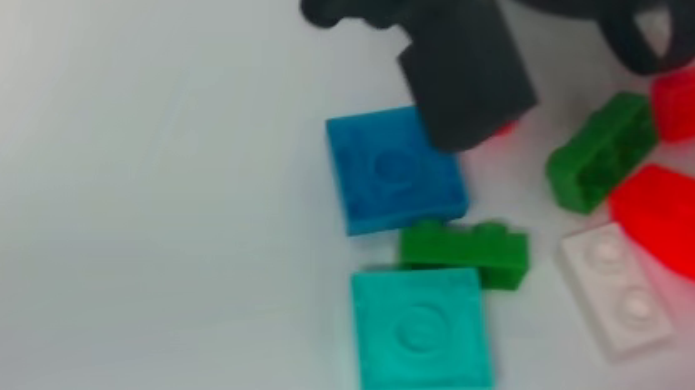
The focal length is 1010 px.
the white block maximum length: 33 millimetres
